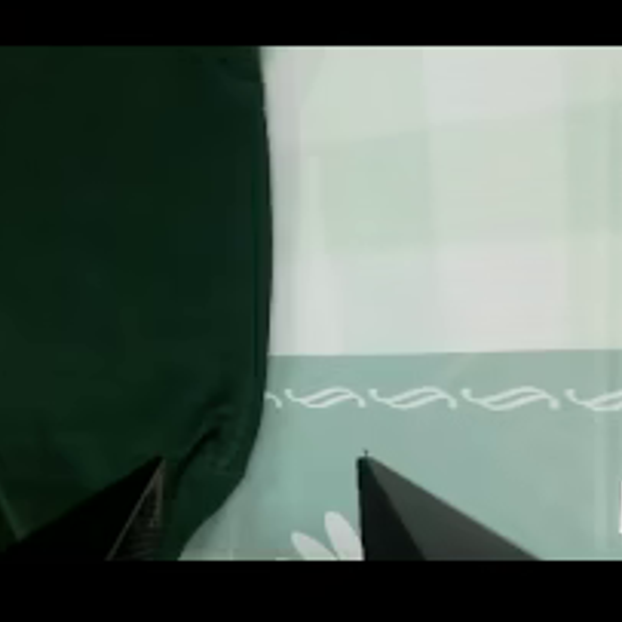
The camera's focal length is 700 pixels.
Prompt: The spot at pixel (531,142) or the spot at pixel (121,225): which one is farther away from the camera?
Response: The spot at pixel (121,225).

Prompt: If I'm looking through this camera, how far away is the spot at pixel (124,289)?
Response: The depth is 12.3 inches.

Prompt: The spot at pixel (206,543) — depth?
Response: 14.1 inches from the camera.

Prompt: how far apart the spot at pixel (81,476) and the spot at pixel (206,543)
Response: The distance is about 2.9 inches.

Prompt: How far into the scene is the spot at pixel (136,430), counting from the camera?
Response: Close to 13.3 inches.

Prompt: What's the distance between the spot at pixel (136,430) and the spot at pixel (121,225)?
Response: The distance is about 4.1 inches.

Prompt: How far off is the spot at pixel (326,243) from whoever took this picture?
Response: Around 10.9 inches.

